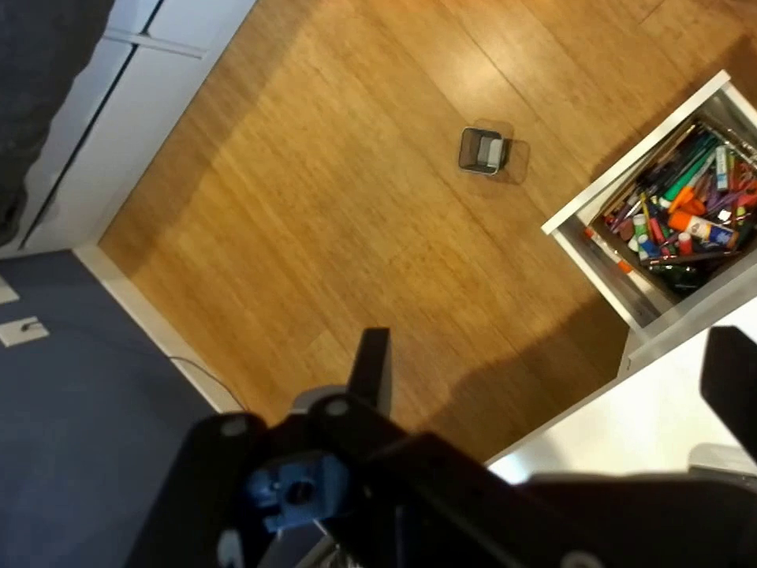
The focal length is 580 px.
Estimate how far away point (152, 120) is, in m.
1.613
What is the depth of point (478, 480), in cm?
8.8
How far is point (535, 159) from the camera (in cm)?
135.9
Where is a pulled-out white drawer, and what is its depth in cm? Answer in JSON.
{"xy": [639, 152], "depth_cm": 84.2}
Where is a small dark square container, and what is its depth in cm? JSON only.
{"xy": [470, 148], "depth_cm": 136.5}
